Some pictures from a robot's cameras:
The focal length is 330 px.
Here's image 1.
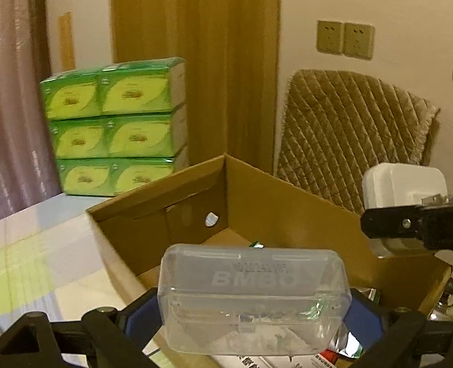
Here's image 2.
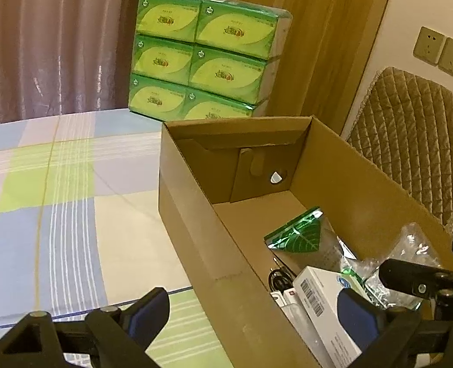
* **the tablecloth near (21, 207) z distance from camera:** 38.0 centimeters
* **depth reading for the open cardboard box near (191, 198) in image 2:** 28.0 centimeters
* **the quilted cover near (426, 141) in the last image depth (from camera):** 66.7 centimeters
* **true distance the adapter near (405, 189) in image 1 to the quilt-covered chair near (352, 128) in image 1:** 60.9 centimeters
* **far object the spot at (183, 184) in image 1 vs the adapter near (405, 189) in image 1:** the spot at (183, 184) in image 1
